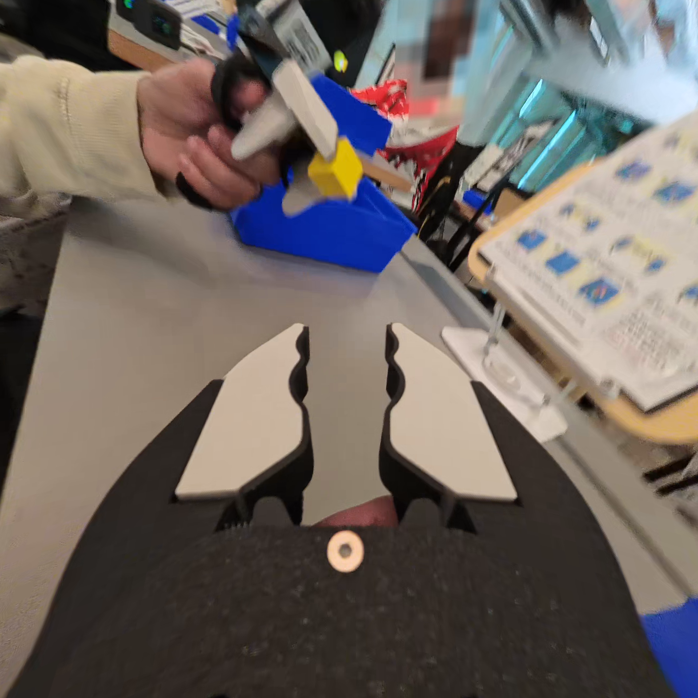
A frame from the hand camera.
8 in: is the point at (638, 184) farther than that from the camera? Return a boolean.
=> True
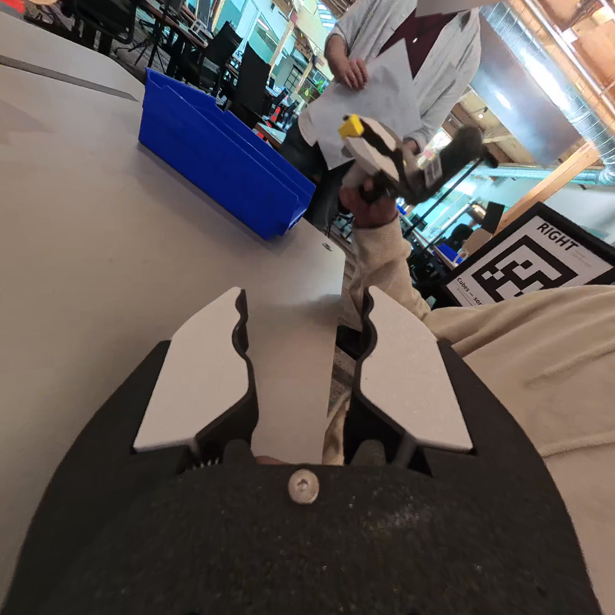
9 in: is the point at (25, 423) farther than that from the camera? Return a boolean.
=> False
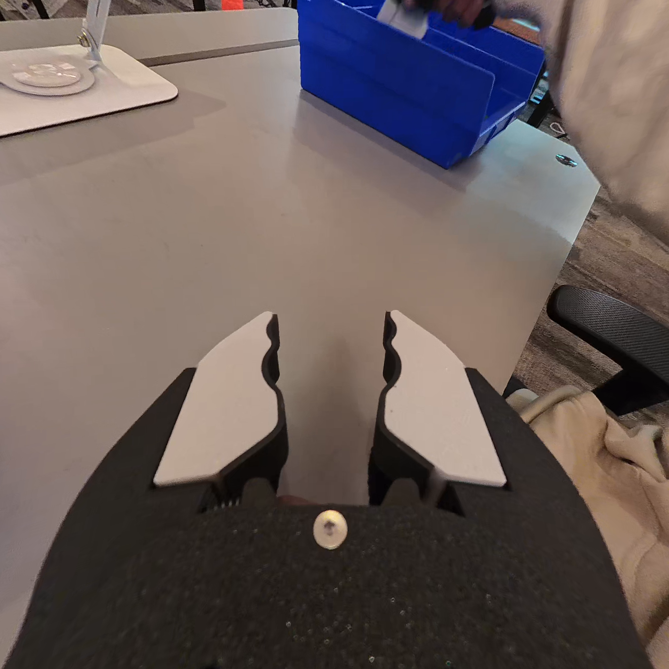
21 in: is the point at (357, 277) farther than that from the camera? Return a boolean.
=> False
